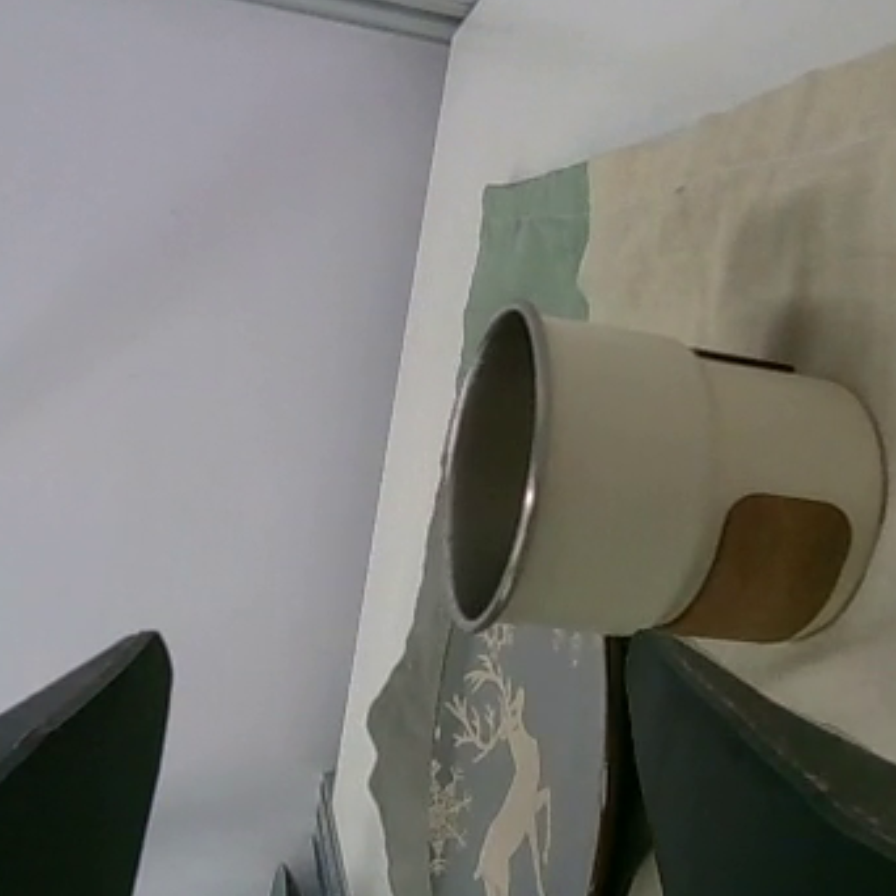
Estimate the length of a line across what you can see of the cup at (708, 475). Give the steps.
Real span ≈ 10.8 cm
Endpoints: (446, 465), (883, 482)
Apparent span = √((883 − 446)² + (482 − 465)²) = 437 px
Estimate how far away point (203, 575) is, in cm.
98.9
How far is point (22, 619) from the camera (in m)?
0.97
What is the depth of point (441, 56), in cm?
92.9
